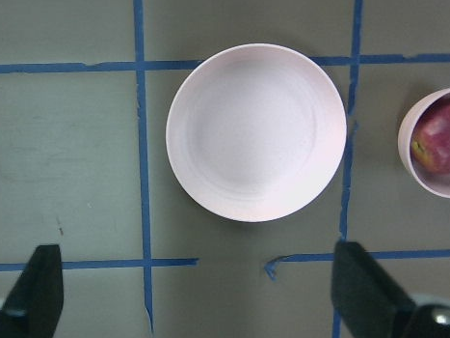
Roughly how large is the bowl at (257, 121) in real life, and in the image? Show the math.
True size ~ 19.5 cm
Edges: (191, 197), (320, 68)
Size in the image = sqrt((320 - 191)**2 + (197 - 68)**2) = 182 px
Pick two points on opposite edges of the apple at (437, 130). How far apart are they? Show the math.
True size ~ 7.7 cm
Edges: (437, 100), (437, 173)
Size in the image = 173 - 100 = 73 px
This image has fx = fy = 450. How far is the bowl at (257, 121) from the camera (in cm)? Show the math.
Distance = focal length * true size / size in the image = 450 * 19.5 / 182 = 48.2 cm
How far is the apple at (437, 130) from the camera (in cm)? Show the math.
Distance = focal length * true size / size in the image = 450 * 7.7 / 73 = 47.5 cm
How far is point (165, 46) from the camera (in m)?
0.492
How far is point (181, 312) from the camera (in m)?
0.565
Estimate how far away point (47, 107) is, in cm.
50.4
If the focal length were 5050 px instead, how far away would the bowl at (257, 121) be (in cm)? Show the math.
Distance = focal length * true size / size in the image = 5050 * 19.5 / 182 = 541.1 cm
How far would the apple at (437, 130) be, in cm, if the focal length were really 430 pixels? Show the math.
Distance = focal length * true size / size in the image = 430 * 7.7 / 73 = 45.4 cm
